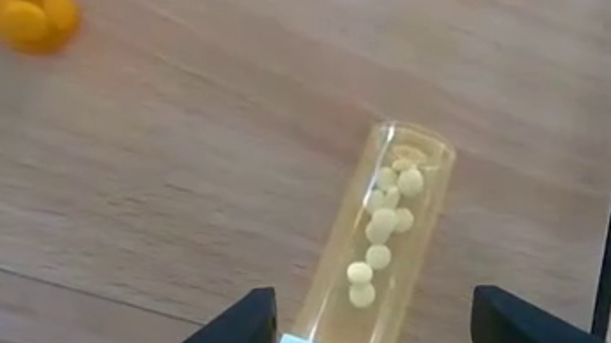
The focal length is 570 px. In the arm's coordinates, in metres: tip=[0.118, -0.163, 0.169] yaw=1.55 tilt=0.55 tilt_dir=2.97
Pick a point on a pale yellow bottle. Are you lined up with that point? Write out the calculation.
Pale yellow bottle: at (340, 342)
Where the gripper would land: (359, 310)
Offset right in the picture ≈ -0.005 m
Offset up in the picture ≈ -0.008 m
Picture right, in the arm's axes = (cos(yaw), sin(yaw)) = (cos(1.55), sin(1.55)) = (0.021, 1.000)
Picture up, in the arm's axes = (-sin(yaw), cos(yaw)) = (-1.000, 0.021)
Move = offset right * picture right + offset up * picture up = -0.005 * (0.021, 1.000) + (-0.008) * (-1.000, 0.021) = (0.008, -0.005) m
Target = tip + move = (0.118, -0.163) + (0.008, -0.005) = (0.126, -0.168) m
Length of the move = sqrt(0.008^2 + (-0.005)^2) = 0.009 m
Lined up (within 0.02 m)? 0.009 < 0.02, so yes
